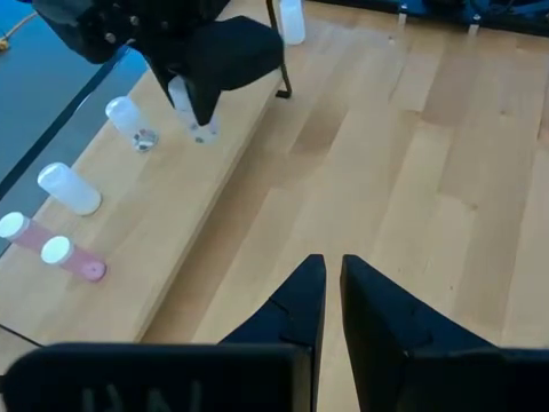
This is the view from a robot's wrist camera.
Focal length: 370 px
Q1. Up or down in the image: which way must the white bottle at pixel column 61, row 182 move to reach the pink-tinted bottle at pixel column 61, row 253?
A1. Down

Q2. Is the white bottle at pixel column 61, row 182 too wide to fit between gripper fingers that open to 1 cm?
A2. Yes

